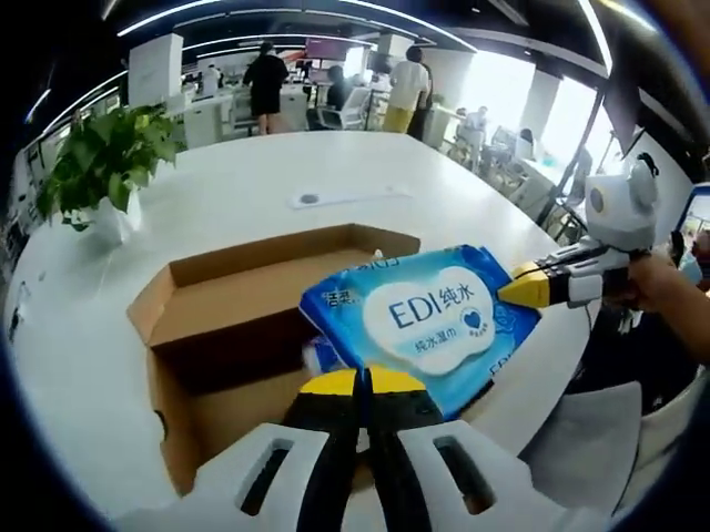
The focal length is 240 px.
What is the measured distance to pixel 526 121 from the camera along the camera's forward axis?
120.95 inches

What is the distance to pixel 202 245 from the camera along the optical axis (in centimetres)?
35.0

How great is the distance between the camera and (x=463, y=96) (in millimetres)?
3757

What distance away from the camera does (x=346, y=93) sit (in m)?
2.174

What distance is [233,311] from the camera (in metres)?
0.198

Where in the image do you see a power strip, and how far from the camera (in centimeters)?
(333, 200), 50.6 centimeters

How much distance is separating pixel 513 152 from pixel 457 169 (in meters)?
2.935

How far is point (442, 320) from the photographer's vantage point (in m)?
0.149

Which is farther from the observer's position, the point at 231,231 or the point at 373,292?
the point at 231,231

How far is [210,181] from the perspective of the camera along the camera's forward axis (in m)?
0.510

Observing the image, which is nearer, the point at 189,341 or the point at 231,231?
the point at 189,341

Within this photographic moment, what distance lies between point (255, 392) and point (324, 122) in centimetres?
291.3

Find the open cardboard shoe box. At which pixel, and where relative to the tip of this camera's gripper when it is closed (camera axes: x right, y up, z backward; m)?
(239,261), offset (-0.174, 0.055, -0.176)

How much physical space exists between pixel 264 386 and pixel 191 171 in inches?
27.15

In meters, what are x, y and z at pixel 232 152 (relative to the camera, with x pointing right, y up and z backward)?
(-0.461, 0.395, -0.663)

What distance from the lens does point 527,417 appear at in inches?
8.58

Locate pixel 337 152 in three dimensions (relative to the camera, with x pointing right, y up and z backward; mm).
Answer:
(-87, 383, -735)

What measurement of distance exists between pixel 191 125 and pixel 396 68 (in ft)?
8.211

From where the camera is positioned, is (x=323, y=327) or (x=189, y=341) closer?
(x=323, y=327)

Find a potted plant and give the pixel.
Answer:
[105,166]

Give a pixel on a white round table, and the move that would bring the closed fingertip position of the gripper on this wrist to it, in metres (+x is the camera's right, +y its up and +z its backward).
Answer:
(333, 166), offset (-0.084, 0.335, -0.513)
